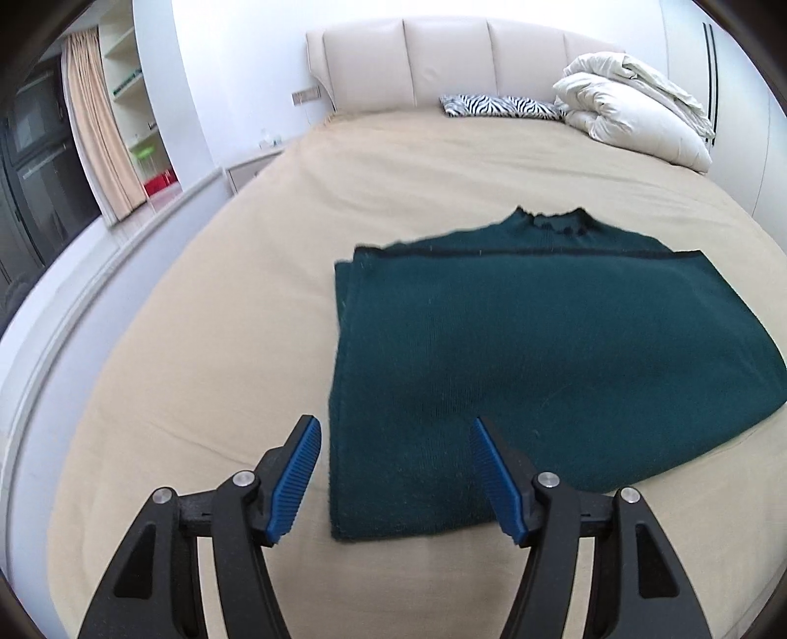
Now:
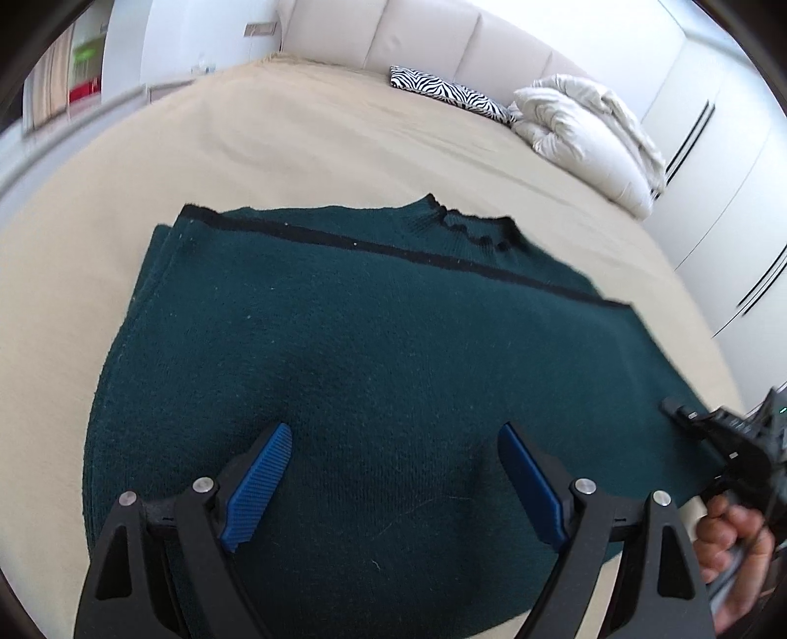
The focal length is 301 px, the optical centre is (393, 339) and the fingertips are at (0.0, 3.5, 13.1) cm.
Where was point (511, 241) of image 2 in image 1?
[587, 225]
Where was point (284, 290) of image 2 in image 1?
[441, 292]
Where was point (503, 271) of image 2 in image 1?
[586, 249]
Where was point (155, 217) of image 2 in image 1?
[327, 257]
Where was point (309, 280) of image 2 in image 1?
[456, 282]
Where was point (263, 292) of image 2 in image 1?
[427, 296]
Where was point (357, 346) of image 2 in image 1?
[498, 321]
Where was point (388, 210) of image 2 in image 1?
[494, 226]
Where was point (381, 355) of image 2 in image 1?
[514, 324]
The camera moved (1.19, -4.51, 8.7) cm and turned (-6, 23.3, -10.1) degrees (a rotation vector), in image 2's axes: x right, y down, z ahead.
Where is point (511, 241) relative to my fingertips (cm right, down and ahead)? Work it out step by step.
Same point in image 1: (587, 225)
Lens distortion: too large to triangulate
Depth ≈ 27.1 cm
Right of the camera ≈ 11.7 cm
Down from the camera ≈ -9.8 cm
From the fingertips = (right, down, depth) − fingertips = (11.7, -9.8, 27.1) − (0.0, 3.5, 13.1) = (11.7, -13.3, 14.0) cm
Would closing now pinch that exact spot? no
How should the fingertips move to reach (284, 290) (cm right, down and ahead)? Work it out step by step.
Same point in image 1: (441, 292)
Lens distortion: too large to triangulate
Depth ≈ 14.2 cm
Right of the camera ≈ -5.4 cm
Down from the camera ≈ -2.5 cm
From the fingertips = (right, down, depth) − fingertips = (-5.4, -2.5, 14.2) − (0.0, 3.5, 13.1) = (-5.4, -6.0, 1.1) cm
Would closing now pinch that exact spot? no
